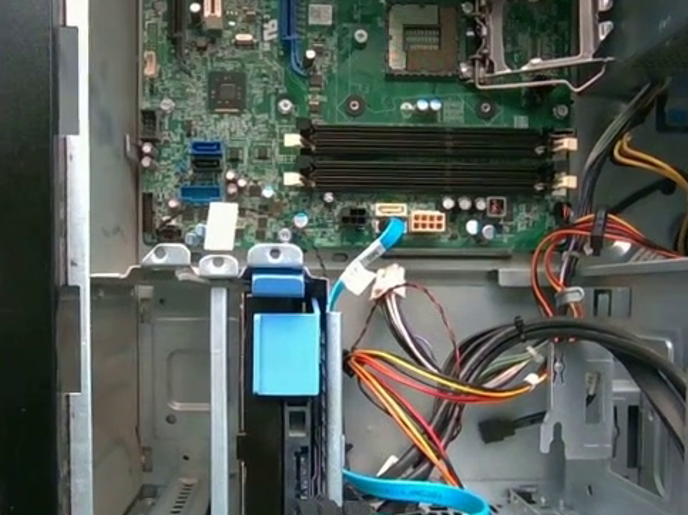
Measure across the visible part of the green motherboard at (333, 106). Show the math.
Actual size: about 24.1 cm
Edge pixels: (141, 106), (569, 106)
Size in the image = 569 - 141 = 428 px
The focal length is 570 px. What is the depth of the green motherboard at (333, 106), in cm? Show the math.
Depth = focal length * actual size / size in the image = 570 * 24.1 / 428 = 32.1 cm
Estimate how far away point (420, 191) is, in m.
0.32
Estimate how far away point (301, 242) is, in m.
0.32
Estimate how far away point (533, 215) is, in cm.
32.2
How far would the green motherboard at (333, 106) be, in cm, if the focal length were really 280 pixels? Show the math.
Depth = focal length * actual size / size in the image = 280 * 24.1 / 428 = 15.8 cm
